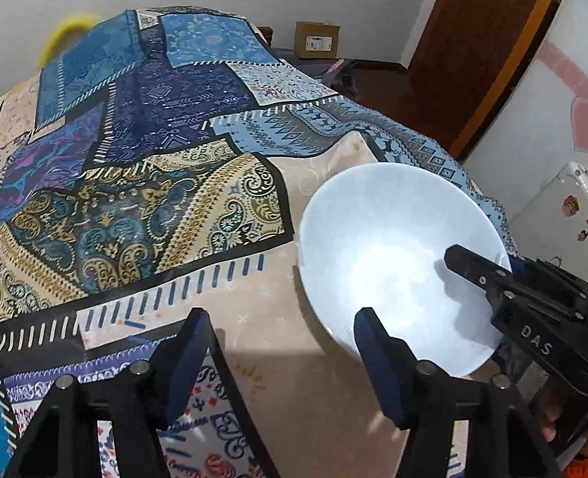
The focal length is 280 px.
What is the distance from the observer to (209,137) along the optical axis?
27.7cm

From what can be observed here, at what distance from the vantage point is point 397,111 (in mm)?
1462

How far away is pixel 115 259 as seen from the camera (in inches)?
5.86

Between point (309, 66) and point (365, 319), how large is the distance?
4.349ft

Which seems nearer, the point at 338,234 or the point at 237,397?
the point at 237,397

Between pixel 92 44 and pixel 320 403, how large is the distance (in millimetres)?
666

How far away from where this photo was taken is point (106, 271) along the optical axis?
0.146 metres

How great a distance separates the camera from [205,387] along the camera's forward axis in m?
0.130

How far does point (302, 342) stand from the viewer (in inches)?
6.09

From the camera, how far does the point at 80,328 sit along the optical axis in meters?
0.128

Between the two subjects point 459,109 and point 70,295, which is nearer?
point 70,295

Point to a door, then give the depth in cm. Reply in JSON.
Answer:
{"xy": [475, 42], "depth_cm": 111.6}

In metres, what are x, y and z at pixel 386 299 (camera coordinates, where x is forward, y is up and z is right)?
(0.177, -0.041, 0.063)

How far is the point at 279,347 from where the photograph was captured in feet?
0.493

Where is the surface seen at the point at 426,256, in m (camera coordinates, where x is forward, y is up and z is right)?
(0.188, -0.012, 0.098)

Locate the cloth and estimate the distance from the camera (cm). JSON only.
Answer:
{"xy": [137, 194], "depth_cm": 16.4}

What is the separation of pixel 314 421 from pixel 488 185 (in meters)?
1.232

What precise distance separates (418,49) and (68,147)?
220.4cm

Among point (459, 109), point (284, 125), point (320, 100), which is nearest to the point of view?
point (284, 125)
